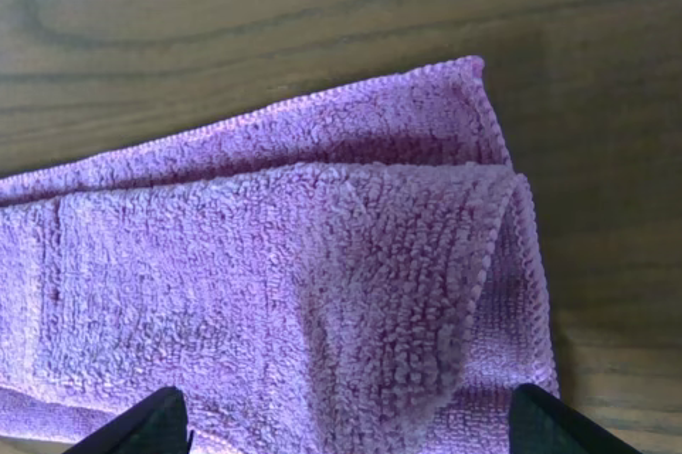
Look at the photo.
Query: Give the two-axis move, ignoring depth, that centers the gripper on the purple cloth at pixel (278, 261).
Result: Left 1.7 cm, up 1.6 cm
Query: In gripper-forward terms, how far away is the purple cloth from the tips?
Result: 4.1 cm
